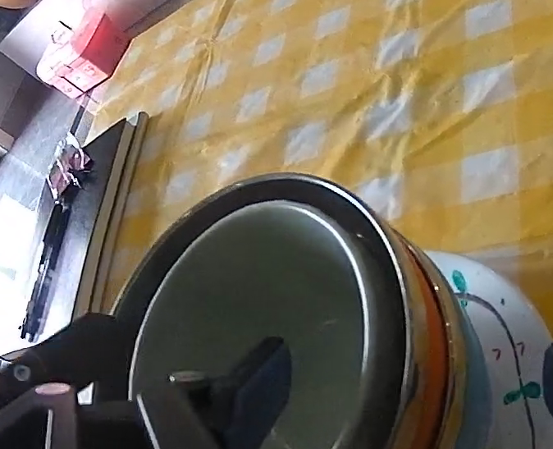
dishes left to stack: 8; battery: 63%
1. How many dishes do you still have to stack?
I still have 8 dishes left to stack.
2. Tell me the distance from the camera to the spot at pixel [75, 85]. Use cm.
198.2
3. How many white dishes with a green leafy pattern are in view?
There is one white dish with a green leafy pattern.
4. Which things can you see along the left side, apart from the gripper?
I can see a pinkish-red boxy object, a dark flat item, a black pen and a small crinkly wrapper.
5. Is the spot at pixel [363, 61] nearer the camera than the plates @ [510, 334], or is it the reverse?
plates @ [510, 334]
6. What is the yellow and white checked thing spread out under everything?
It is a tablecloth.
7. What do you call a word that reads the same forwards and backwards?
A palindrome.
8. How far off is the spot at pixel [52, 125] from whoever took this picture? Use cm.
214.3
9. Need the closer of the spot at pixel [24, 140] and the spot at pixel [395, 71] to the camera.
spot at pixel [395, 71]
